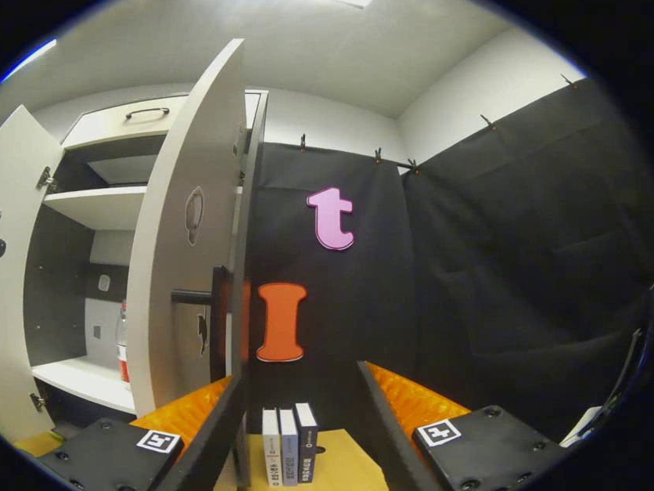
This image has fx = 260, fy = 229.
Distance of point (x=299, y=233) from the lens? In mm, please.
About 915 millimeters
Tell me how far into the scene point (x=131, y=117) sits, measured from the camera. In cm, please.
About 37.1 centimeters
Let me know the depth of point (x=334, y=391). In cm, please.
About 75.2 centimeters
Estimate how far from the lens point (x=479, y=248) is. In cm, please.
About 81.8 centimeters
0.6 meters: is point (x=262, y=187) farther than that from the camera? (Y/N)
Y
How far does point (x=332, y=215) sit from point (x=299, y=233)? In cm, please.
About 16.8 centimeters
